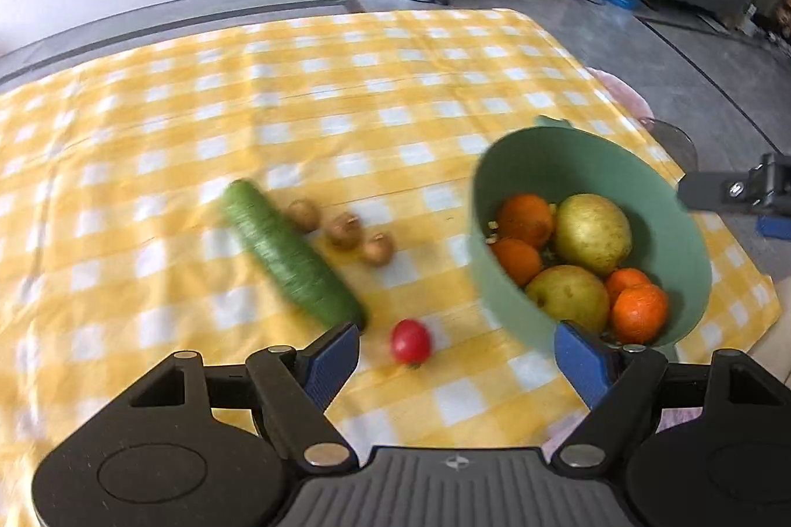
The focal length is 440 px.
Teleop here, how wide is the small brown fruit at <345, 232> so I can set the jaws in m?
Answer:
roughly 0.027 metres
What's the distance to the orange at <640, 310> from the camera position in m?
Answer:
roughly 0.274 metres
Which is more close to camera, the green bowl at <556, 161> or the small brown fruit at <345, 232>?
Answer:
the small brown fruit
